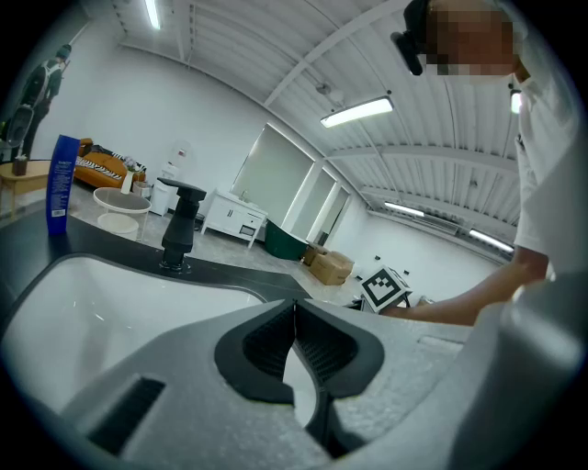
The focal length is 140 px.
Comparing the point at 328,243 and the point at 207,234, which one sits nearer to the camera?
the point at 207,234

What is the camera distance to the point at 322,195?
3.961 m

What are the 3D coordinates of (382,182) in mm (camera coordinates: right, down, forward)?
(2400, -1331, 3285)

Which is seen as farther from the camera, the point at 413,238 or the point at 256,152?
the point at 413,238

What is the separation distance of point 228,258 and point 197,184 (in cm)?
161.5

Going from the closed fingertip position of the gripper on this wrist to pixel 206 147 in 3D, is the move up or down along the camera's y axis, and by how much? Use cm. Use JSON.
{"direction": "up", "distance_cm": 162.7}

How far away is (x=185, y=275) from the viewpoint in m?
0.246

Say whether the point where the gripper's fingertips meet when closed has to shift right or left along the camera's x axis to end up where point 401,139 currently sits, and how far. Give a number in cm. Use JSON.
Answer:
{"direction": "right", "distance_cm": 176.4}

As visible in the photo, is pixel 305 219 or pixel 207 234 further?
pixel 305 219

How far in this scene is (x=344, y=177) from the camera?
13.276 feet

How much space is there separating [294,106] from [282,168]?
1378 millimetres

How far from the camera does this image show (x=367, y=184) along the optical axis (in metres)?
3.939

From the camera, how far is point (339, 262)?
298.6 cm

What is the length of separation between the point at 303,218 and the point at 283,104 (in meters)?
2.812

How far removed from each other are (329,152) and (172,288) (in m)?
3.831

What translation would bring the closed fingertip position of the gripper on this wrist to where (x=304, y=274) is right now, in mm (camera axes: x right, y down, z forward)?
(199, 862, 2671)

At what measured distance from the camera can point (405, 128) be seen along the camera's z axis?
1450mm

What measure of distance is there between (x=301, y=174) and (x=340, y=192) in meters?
1.588

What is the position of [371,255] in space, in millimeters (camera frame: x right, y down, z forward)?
(2782, 897, 4576)

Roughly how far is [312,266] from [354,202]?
9.187ft

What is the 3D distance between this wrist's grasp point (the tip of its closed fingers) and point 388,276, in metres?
0.199

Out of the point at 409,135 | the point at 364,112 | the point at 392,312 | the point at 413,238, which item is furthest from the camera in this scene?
the point at 413,238

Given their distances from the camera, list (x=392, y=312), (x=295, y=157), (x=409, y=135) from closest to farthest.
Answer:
1. (x=392, y=312)
2. (x=409, y=135)
3. (x=295, y=157)

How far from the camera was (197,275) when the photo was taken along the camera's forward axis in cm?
27.2

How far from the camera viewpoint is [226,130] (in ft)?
7.124

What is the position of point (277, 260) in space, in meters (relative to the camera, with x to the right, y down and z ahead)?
(-0.370, 0.621, 2.860)

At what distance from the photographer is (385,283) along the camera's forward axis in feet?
0.704
